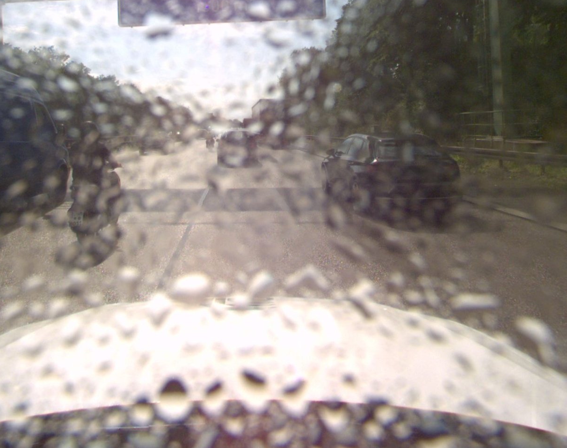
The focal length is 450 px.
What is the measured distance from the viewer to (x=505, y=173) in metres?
14.5

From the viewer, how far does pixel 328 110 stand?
2219 inches

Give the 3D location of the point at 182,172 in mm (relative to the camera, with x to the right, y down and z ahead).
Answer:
(-3749, -1820, 16144)

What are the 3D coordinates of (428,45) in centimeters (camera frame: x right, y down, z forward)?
(828, -1015, 2583)

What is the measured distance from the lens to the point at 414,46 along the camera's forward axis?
1037 inches

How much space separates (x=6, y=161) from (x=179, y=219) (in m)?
2.97

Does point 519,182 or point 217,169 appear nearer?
point 519,182

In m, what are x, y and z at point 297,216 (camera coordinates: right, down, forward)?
(0.19, -0.15, 8.04)

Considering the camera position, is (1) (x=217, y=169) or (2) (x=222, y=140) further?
(2) (x=222, y=140)

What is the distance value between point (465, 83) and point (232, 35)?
50.0 feet

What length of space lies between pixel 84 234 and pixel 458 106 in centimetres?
2563

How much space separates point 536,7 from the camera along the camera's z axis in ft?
80.4

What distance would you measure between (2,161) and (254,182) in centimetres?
721

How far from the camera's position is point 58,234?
5.19 m

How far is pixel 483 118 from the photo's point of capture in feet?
75.7

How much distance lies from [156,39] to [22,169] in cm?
1040

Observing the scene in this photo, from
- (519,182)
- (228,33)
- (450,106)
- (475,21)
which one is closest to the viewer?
(519,182)

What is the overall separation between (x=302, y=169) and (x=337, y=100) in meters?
40.7

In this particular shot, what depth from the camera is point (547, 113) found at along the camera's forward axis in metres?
19.2

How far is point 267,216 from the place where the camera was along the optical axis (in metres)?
7.96

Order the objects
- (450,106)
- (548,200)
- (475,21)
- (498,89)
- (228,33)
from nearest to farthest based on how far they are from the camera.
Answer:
1. (548,200)
2. (228,33)
3. (498,89)
4. (450,106)
5. (475,21)

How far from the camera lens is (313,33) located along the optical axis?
662 inches

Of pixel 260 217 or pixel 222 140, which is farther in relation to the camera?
pixel 222 140
